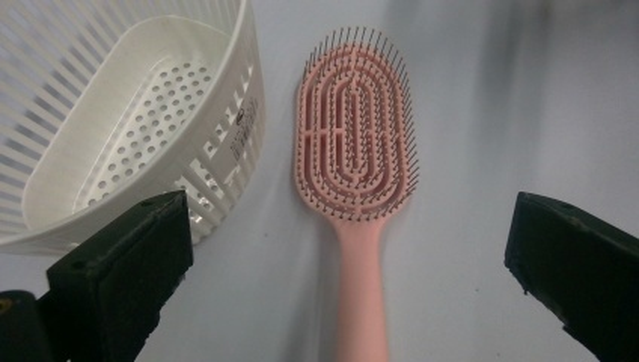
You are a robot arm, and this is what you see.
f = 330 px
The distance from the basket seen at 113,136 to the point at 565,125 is 301 mm.
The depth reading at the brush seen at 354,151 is 200 mm.
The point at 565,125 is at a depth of 225 mm.
